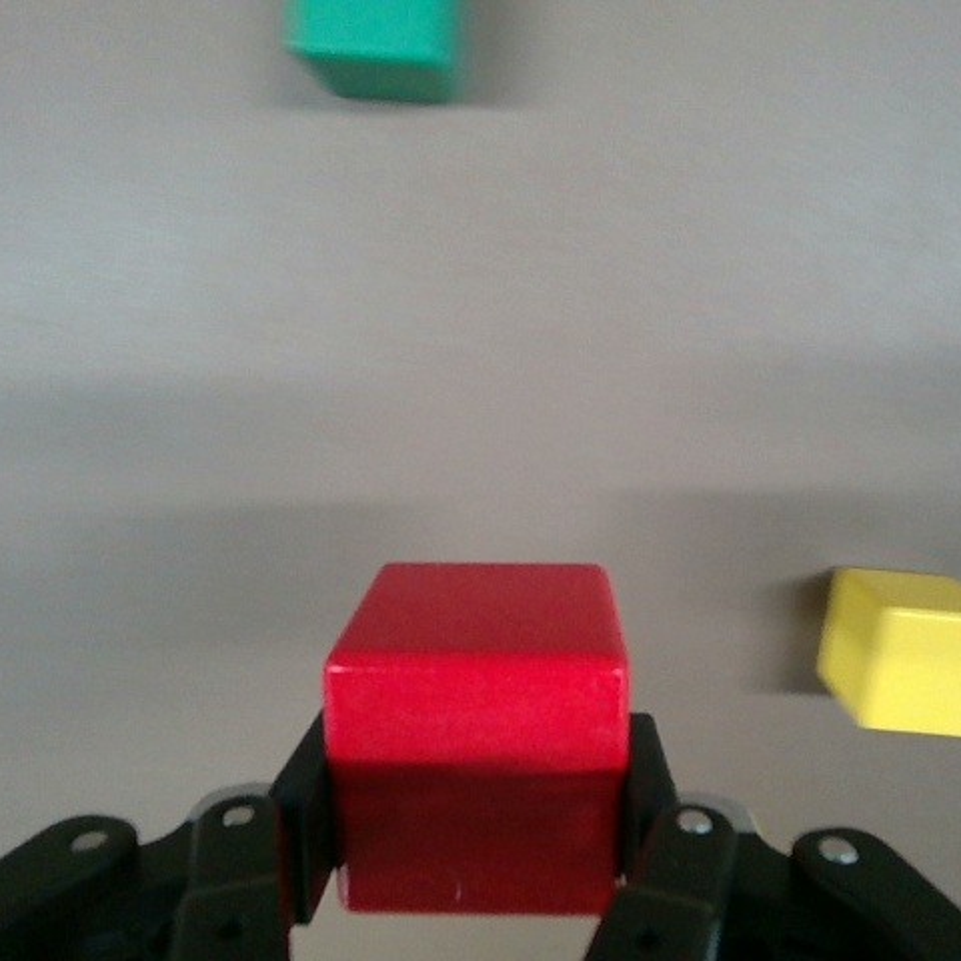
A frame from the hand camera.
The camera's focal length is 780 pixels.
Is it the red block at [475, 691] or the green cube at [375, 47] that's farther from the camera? The green cube.
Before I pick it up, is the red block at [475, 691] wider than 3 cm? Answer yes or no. Yes.
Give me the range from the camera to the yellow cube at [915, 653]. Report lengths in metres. Approx. 0.292 m.
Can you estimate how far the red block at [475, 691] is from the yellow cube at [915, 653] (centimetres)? Approx. 22.6 cm.
